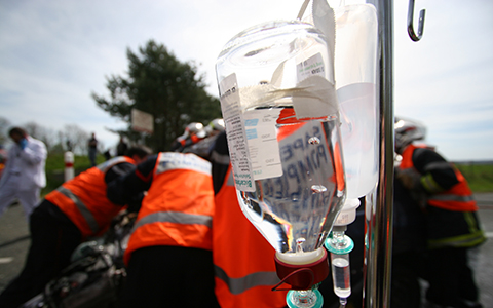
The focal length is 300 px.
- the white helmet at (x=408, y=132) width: 0.25 meters
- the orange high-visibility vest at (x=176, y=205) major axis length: 0.60 meters
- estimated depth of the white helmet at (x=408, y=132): 2.40 meters
